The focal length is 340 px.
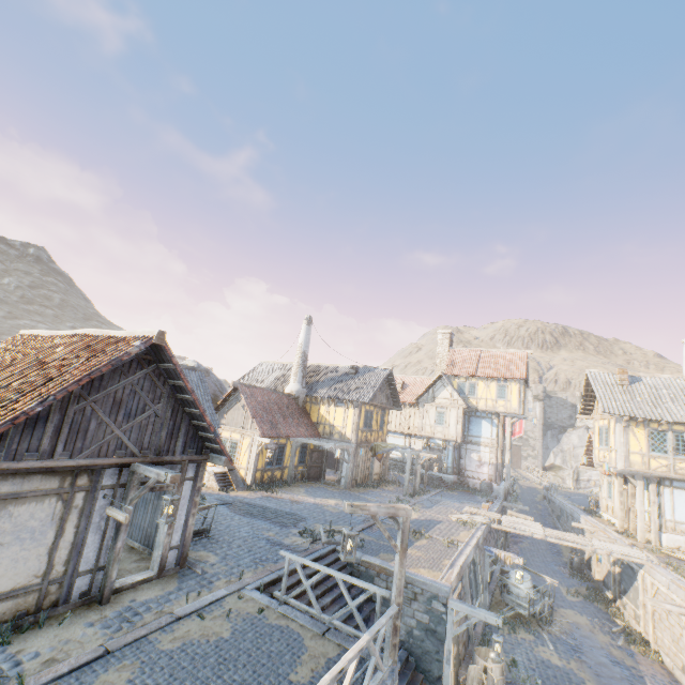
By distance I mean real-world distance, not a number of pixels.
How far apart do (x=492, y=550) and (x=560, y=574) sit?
37.2ft

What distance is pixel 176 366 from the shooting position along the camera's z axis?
8.22 m

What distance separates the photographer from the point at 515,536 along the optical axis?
27844mm

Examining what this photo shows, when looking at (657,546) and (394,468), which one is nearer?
(657,546)

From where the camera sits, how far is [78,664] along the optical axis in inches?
228

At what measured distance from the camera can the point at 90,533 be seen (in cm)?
753

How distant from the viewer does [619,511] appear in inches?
853

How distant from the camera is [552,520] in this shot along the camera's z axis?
31484mm

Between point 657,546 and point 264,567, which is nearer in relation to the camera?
point 264,567

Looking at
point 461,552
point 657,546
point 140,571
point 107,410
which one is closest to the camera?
point 107,410

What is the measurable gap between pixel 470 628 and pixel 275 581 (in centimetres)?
861

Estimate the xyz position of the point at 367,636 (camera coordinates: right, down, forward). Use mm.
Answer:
(428, 4996, 5824)

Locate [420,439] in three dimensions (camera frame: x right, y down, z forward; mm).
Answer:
(7689, 9598, 33938)

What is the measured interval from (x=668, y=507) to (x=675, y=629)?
7.46 m

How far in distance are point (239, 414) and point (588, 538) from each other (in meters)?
20.8

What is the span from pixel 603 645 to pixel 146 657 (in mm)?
18556

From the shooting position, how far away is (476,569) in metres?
15.7

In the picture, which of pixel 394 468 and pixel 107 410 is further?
pixel 394 468

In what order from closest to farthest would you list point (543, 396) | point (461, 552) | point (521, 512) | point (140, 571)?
point (140, 571), point (461, 552), point (521, 512), point (543, 396)

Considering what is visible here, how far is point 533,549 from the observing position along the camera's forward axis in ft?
85.5

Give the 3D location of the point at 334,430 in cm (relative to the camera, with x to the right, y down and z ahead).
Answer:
(-58, 638, 2477)

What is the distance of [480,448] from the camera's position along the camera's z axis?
3030 centimetres

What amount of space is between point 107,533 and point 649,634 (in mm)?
22164
